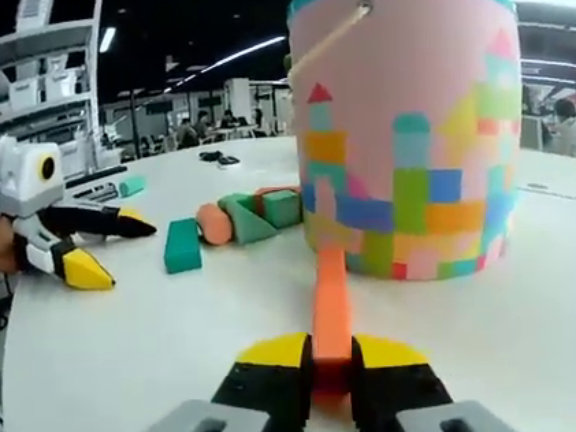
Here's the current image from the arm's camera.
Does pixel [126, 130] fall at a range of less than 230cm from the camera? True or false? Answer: false
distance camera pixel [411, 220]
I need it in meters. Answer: Roughly 0.158m from the viewpoint.
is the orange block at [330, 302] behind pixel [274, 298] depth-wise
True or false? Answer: false
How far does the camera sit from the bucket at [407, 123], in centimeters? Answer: The camera is 14.0cm from the bucket at [407, 123].
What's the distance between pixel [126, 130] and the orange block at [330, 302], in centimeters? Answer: Close to 627.2cm.
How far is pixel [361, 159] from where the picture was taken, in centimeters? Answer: Its depth is about 16.1cm.
